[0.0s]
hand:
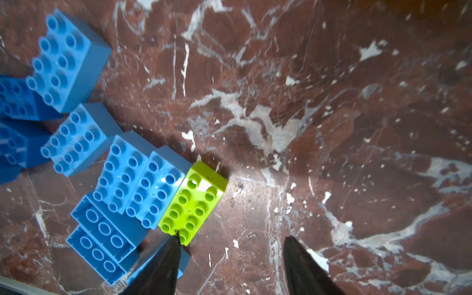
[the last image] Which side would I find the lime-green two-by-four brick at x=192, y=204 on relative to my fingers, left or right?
Relative to my fingers, the lime-green two-by-four brick at x=192, y=204 is on my left.
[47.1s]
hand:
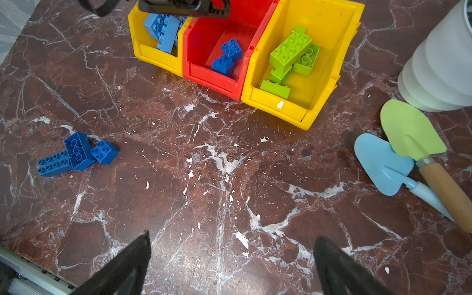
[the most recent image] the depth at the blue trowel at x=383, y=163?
The blue trowel at x=383, y=163 sits 10.0 inches from the camera.
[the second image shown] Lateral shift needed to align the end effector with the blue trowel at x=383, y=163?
Compared with the fingertips, the blue trowel at x=383, y=163 sits off to the side by 9.4 inches right.
